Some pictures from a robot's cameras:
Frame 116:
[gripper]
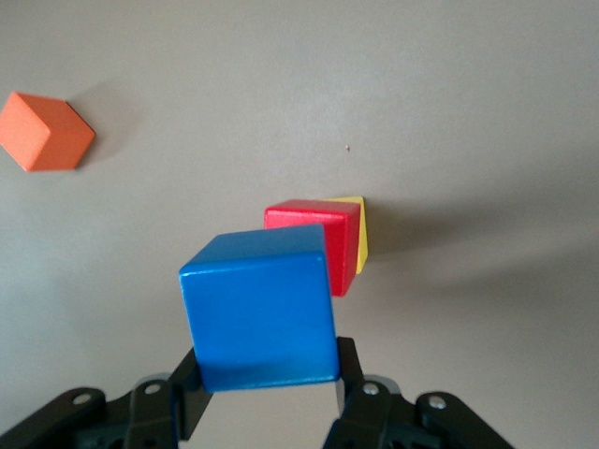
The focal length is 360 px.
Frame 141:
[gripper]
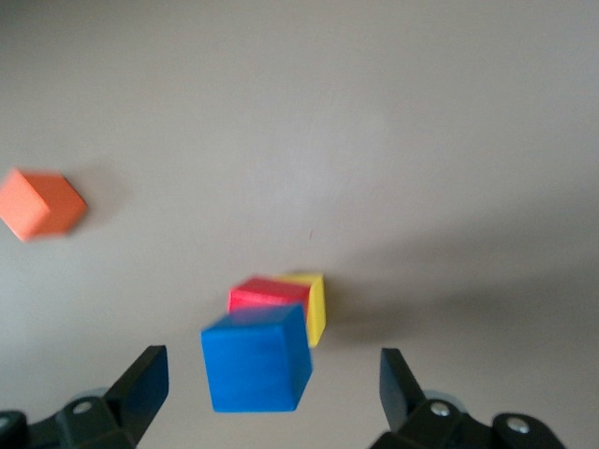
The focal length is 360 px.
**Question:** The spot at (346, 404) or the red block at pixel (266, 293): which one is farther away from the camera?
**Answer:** spot at (346, 404)

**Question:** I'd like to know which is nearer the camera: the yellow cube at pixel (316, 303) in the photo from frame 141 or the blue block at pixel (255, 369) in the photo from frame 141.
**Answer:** blue block

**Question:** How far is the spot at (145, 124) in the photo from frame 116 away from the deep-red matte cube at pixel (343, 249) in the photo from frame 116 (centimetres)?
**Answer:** 23.6

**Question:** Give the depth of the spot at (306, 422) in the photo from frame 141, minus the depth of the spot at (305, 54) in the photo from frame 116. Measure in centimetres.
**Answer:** 6.7

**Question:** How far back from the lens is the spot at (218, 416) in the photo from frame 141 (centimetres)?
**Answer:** 36.7

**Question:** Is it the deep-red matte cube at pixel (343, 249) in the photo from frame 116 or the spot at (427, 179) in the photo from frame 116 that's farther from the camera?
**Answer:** spot at (427, 179) in the photo from frame 116

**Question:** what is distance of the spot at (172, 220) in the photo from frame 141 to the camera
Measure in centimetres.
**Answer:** 35.9

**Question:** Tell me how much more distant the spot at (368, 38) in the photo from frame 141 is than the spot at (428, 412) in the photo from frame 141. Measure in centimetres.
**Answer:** 20.1

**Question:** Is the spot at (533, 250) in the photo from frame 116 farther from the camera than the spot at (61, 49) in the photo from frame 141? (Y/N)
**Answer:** N.

